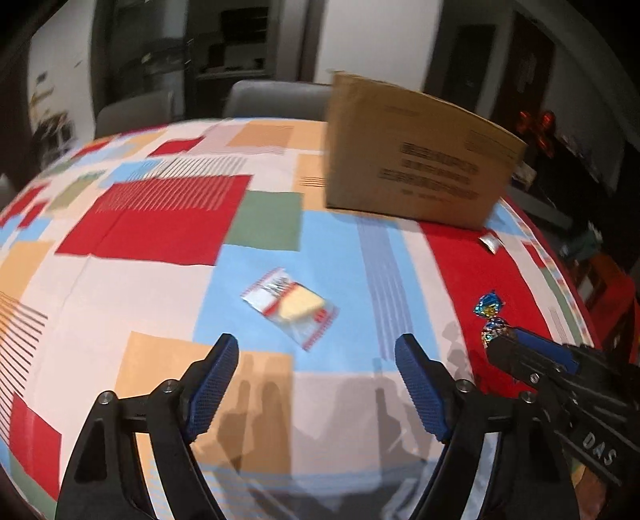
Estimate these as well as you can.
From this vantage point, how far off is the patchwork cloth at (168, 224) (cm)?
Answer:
22.9 cm
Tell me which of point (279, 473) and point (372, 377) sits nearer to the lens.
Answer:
Point (279, 473)
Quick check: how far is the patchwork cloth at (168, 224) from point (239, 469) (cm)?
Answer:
23.8 cm
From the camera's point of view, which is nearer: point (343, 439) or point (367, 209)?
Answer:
Point (343, 439)
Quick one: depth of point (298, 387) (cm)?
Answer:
14.2 cm
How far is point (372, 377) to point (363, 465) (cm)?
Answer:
6.1 cm
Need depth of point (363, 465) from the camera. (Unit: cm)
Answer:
11.1 cm
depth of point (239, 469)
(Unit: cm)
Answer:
10.1 cm
